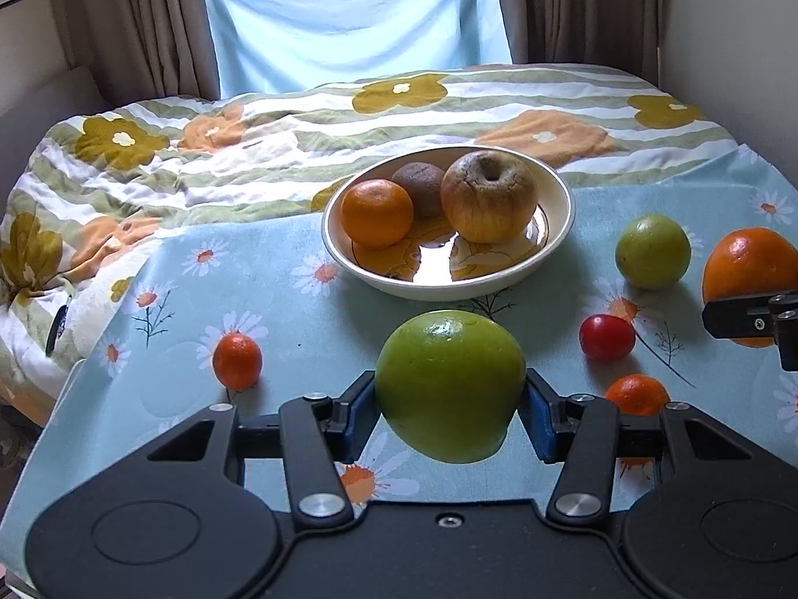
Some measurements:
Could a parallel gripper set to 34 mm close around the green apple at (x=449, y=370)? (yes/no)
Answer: no
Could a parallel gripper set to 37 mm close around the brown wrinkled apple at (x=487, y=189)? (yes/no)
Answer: no
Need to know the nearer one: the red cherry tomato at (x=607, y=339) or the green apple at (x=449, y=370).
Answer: the green apple
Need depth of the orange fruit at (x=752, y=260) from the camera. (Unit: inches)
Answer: 6.5 in
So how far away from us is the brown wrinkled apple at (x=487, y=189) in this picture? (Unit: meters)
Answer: 0.297 m
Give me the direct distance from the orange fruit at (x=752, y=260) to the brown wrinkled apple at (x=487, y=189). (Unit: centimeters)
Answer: 18.3 cm
